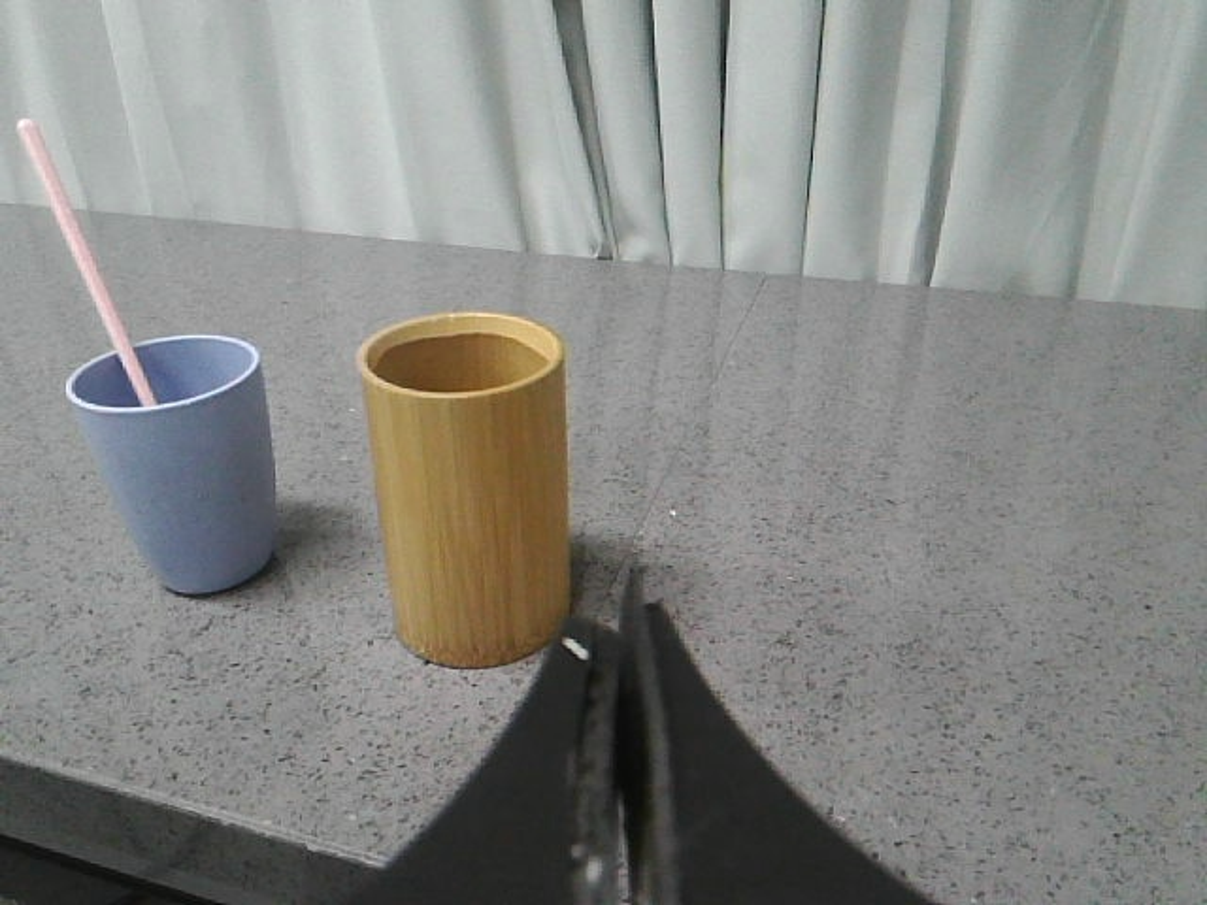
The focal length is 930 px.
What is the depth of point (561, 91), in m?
0.80
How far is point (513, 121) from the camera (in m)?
0.86
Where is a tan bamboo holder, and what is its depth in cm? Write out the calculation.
Pixel: (462, 598)
Edges: (458, 313), (478, 665)
Apparent span = sqrt((478 - 458)^2 + (665 - 313)^2) = 353 px
Actual span: about 15.0 cm
Distance from the camera = focal length * actual span / apparent span = 930 * 15.0 / 353 = 39.5 cm
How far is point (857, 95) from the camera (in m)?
0.74
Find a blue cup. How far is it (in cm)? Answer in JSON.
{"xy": [185, 460], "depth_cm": 39.4}
